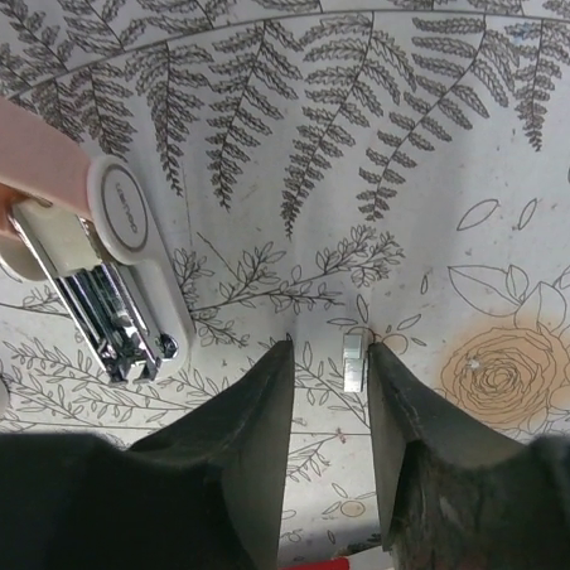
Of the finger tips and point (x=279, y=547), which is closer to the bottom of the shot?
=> Point (x=279, y=547)
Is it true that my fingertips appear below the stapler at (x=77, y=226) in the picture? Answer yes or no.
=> Yes
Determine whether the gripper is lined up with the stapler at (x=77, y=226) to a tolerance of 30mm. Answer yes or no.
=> No
